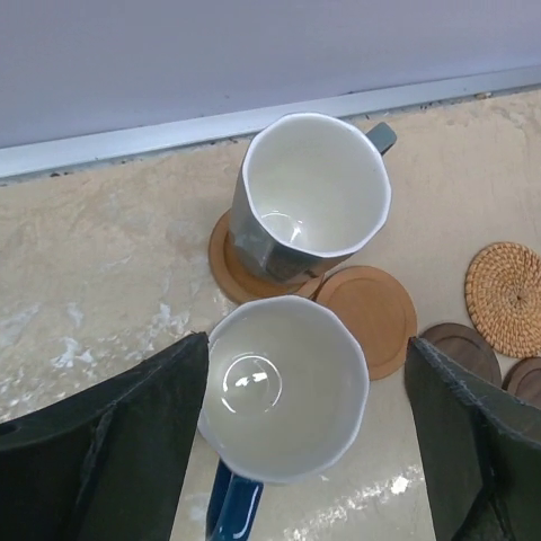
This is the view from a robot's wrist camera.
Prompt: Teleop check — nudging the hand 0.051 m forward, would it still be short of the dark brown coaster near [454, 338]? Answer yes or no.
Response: yes

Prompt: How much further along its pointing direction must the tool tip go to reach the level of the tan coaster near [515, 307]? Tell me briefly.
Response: About 0.162 m.

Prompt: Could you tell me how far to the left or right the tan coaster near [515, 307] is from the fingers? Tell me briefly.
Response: Close to 0.178 m right.

